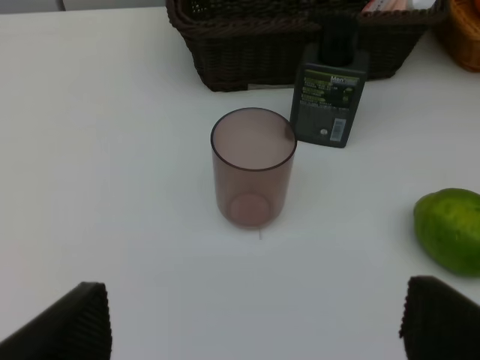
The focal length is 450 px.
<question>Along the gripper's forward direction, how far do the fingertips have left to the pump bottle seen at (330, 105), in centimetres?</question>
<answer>32.9 centimetres</answer>
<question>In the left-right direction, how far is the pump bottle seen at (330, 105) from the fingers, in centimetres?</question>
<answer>Right by 8.2 centimetres</answer>
